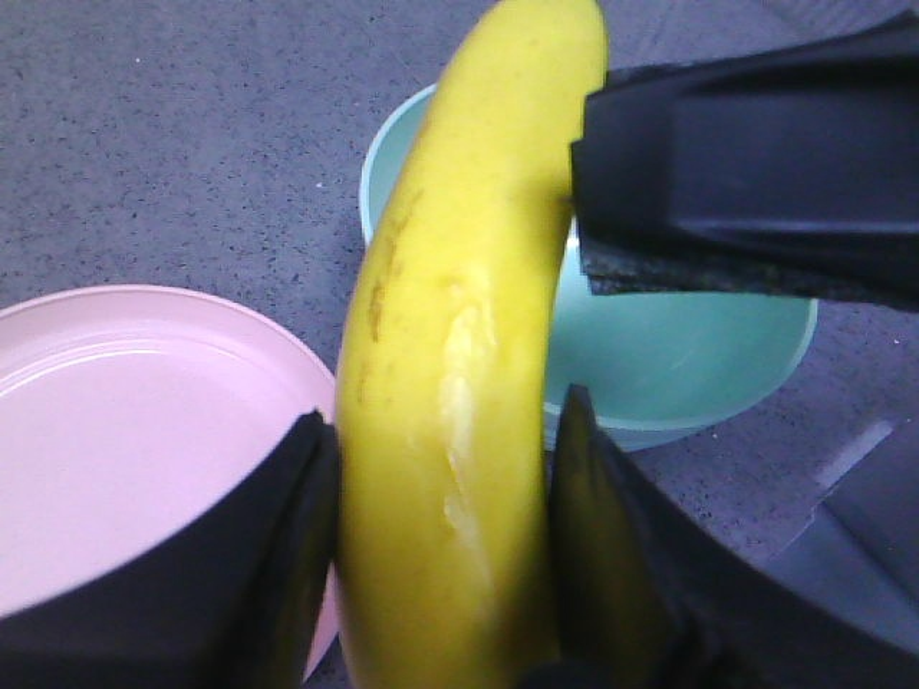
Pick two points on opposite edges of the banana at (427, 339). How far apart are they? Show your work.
Actual span ≈ 3.4 cm
Opposite edges: (345, 333), (547, 350)
Span in the image = sqrt((547 - 345)^2 + (350 - 333)^2) = 203 px
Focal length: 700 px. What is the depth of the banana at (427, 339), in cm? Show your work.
Distance = focal length * actual span / span in the image = 700 * 3.4 / 203 = 11.7 cm
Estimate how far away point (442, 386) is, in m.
0.107
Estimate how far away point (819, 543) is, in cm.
33.8
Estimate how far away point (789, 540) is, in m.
0.335
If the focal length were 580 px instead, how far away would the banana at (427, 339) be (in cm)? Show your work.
Distance = focal length * actual span / span in the image = 580 * 3.4 / 203 = 9.7 cm
